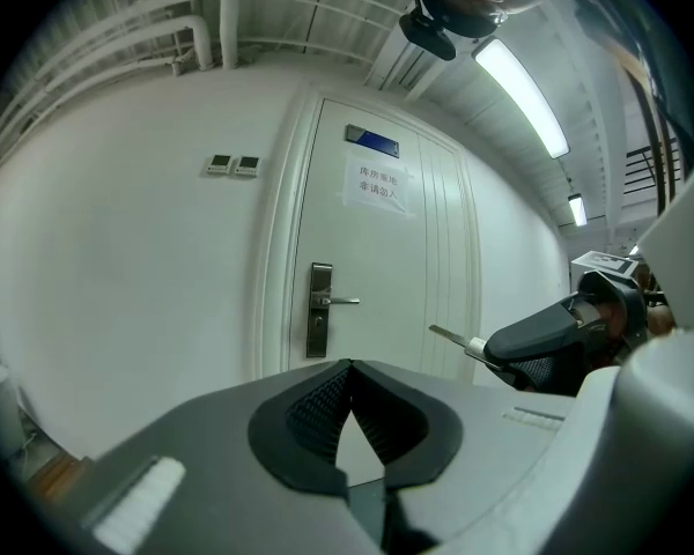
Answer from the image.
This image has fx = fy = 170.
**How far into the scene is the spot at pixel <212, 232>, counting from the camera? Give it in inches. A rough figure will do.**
Around 19 inches.

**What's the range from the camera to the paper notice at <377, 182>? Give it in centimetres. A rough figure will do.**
Depth: 69 centimetres.

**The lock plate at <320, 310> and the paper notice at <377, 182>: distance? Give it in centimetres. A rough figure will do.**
I get 57 centimetres.

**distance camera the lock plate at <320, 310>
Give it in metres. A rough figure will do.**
It's about 0.58 metres away.

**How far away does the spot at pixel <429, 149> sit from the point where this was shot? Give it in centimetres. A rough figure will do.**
About 81 centimetres from the camera.

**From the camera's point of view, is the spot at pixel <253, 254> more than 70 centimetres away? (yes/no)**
no

